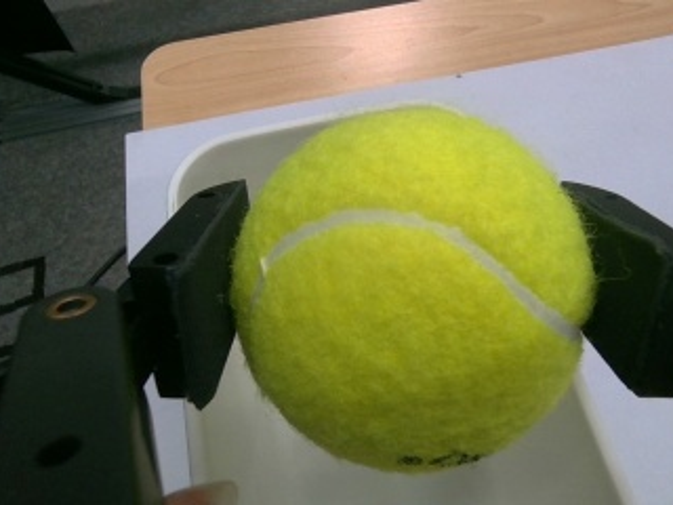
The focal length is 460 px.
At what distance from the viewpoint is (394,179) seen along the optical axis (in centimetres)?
7.5

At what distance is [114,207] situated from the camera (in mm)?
1088

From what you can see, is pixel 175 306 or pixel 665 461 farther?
pixel 665 461

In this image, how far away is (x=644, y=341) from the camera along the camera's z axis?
7.7cm

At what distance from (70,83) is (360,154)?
1313 millimetres

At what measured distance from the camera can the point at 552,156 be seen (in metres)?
0.250

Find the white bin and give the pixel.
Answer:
(242, 451)

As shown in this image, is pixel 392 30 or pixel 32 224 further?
pixel 32 224

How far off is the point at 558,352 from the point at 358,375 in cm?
3.5

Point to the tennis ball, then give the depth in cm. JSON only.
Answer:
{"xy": [415, 285], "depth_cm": 7.2}

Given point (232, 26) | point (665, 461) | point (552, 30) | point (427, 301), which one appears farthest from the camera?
point (232, 26)

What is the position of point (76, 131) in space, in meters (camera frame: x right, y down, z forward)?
(-0.649, -0.304, 1.193)

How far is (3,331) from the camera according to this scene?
38.56 inches

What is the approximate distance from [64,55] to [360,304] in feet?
5.103

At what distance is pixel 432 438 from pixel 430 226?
0.037m

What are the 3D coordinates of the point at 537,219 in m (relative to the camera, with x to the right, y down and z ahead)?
(0.035, -0.006, 0.076)

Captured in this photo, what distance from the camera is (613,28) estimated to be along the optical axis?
1.052ft

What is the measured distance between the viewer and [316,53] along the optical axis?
330 millimetres

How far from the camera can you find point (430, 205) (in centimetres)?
7.3
